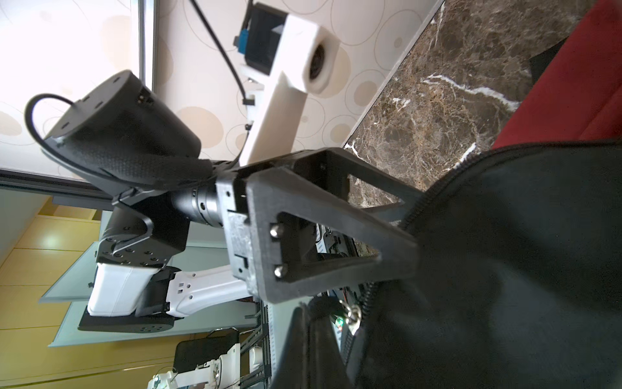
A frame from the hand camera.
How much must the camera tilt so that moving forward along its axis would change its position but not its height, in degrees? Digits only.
29

